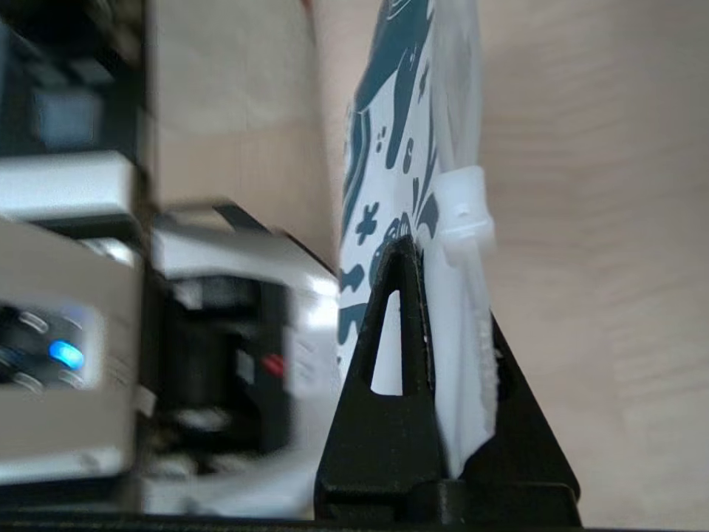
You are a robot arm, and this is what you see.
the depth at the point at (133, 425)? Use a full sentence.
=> The point at (133, 425) lies at roughly 422 millimetres from the camera.
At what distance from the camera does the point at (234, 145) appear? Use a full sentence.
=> In camera coordinates, the point at (234, 145) has a depth of 1208 millimetres.
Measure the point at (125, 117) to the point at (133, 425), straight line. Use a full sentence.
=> The direct distance between the point at (125, 117) and the point at (133, 425) works out to 297 millimetres.
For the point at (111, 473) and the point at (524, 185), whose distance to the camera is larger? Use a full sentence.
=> Checking the point at (111, 473) against the point at (524, 185), the farther from the camera turns out to be the point at (111, 473).
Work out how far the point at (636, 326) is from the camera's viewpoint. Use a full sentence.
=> The range from the camera to the point at (636, 326) is 224 millimetres.
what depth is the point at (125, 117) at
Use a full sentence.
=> As far as I can tell, the point at (125, 117) is 485 millimetres from the camera.
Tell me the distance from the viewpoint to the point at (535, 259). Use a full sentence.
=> Looking through the camera, the point at (535, 259) is about 238 millimetres away.
